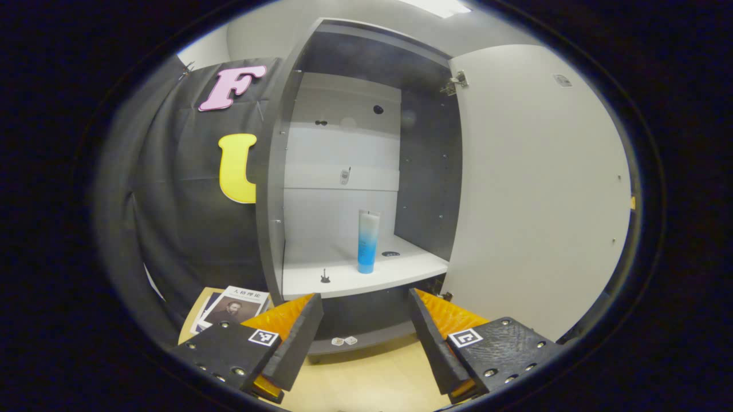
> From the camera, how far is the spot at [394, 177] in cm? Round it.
61 cm
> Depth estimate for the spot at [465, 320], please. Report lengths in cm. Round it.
8 cm
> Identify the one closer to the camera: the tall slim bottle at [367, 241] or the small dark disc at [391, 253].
the tall slim bottle
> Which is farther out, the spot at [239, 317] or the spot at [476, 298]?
the spot at [239, 317]
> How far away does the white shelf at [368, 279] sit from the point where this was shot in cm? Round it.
33 cm
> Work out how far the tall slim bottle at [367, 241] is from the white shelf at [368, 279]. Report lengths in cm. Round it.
8 cm
